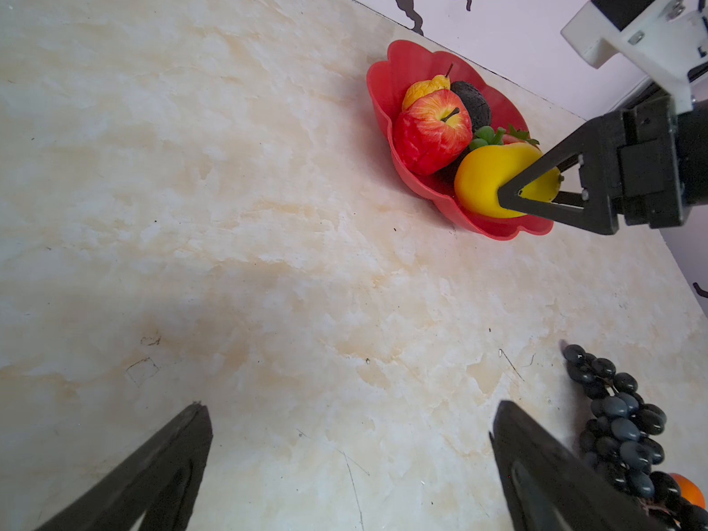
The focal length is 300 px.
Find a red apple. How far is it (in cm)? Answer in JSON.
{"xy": [434, 126], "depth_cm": 27.3}
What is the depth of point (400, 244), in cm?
28.5
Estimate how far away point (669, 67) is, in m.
0.16
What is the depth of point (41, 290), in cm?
16.2
